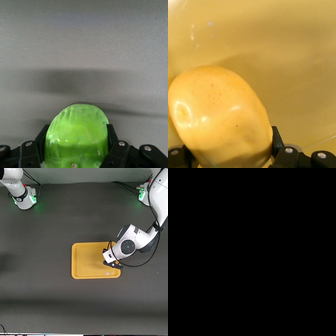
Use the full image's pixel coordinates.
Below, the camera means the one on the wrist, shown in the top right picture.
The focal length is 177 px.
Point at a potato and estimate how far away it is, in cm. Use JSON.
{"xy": [217, 119], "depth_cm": 10.4}
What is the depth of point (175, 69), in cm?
16.2
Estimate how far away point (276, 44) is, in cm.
17.1
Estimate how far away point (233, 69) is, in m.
0.171
